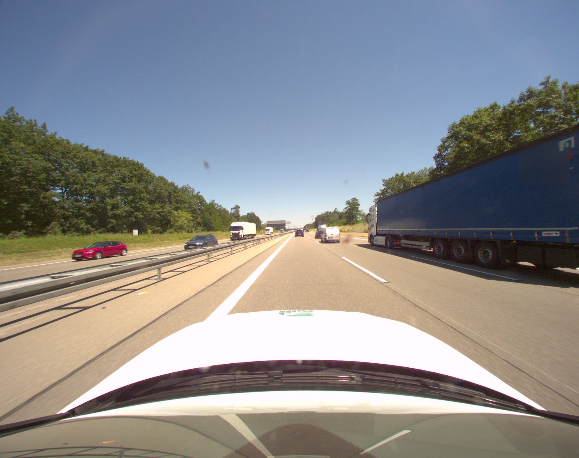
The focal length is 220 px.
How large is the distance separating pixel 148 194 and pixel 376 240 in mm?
62209

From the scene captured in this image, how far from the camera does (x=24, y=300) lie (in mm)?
3257

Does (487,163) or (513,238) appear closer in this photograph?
(513,238)

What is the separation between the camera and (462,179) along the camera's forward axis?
30.0ft

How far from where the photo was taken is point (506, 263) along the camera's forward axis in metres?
7.34

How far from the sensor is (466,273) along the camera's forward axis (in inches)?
282

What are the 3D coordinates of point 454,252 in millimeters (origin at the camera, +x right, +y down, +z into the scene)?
(7270, 1107, 9768)

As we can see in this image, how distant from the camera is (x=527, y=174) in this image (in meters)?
6.53

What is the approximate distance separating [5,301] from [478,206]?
1246 centimetres

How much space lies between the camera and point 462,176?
911 cm

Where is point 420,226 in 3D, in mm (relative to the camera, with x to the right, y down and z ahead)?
(7149, -85, 12161)

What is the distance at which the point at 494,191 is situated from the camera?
760 centimetres

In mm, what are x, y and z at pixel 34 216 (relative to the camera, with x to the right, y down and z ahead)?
(-41818, -1723, 34928)

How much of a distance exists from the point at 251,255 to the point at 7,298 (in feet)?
33.7

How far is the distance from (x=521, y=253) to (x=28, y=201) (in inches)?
2382

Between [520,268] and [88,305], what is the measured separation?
11.9m

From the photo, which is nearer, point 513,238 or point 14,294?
point 14,294

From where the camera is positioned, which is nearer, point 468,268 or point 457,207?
point 468,268

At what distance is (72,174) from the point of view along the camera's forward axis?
35.5m

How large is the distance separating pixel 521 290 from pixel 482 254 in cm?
360

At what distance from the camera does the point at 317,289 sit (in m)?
5.62

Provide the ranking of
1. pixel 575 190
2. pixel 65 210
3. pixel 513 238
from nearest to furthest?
1. pixel 575 190
2. pixel 513 238
3. pixel 65 210

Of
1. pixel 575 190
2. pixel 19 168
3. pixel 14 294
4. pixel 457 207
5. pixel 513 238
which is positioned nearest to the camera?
pixel 14 294
